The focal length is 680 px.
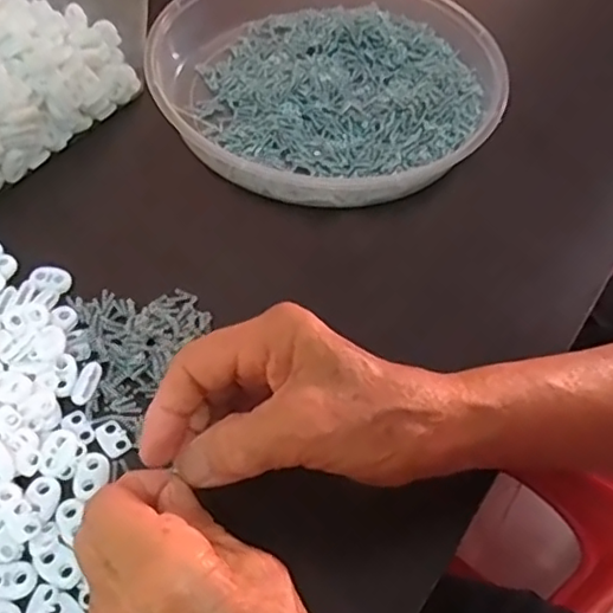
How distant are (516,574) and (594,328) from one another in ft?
1.708

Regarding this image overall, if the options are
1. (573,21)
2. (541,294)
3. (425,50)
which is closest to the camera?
(541,294)

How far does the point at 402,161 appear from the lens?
0.436m

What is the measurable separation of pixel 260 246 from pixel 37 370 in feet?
0.487

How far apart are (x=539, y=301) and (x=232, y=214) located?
0.630ft

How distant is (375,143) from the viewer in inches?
17.57

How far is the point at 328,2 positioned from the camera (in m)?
0.545

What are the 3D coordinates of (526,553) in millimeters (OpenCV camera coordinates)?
(340, 382, 1062)

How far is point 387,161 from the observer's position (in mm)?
437

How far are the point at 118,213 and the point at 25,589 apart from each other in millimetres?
226

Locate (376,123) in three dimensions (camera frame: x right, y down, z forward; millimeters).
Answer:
(46, -120, 455)

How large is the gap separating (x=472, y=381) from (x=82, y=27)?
0.369 meters

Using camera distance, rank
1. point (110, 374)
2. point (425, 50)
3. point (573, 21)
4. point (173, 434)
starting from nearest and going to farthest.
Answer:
point (173, 434), point (110, 374), point (425, 50), point (573, 21)

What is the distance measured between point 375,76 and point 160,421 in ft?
1.064

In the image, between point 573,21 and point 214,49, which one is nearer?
point 214,49

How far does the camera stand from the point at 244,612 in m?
0.209

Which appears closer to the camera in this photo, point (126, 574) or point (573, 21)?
point (126, 574)

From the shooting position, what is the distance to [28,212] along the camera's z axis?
0.410 meters

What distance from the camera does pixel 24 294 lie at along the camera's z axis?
1.185 ft

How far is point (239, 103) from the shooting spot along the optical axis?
18.50 inches

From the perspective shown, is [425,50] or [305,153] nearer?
[305,153]

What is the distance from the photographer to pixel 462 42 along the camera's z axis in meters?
0.496

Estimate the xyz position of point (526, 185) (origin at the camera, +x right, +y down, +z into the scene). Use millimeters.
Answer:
(134, -74, 423)
